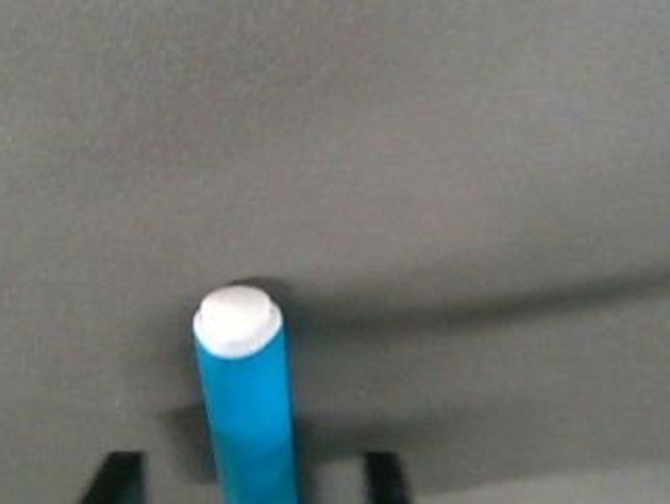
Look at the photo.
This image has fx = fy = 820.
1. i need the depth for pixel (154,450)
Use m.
Approximately 0.155 meters
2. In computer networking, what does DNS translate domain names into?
IP addresses
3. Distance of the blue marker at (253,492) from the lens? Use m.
Approximately 0.147 meters
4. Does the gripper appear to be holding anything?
No, there are visible gaps between the dark gripper tips and the object between them.
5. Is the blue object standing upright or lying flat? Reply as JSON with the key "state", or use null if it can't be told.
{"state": null}
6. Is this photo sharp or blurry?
It is rather soft and blurry, with little fine detail.
